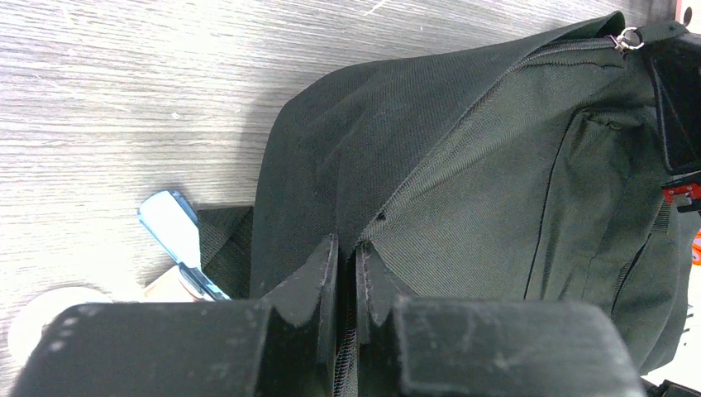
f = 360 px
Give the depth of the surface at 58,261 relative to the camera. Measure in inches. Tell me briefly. The surface at 58,261 lies at roughly 8 inches from the camera.
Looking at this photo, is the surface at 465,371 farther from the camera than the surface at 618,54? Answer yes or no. no
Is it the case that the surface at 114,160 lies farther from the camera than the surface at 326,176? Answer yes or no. yes
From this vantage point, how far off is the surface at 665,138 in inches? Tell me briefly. The surface at 665,138 has a depth from the camera of 8 inches.
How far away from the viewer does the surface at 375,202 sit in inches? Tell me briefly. The surface at 375,202 has a depth from the camera of 5 inches.
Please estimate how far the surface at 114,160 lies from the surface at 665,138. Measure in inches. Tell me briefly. distance from the surface at 114,160 to the surface at 665,138 is roughly 12 inches
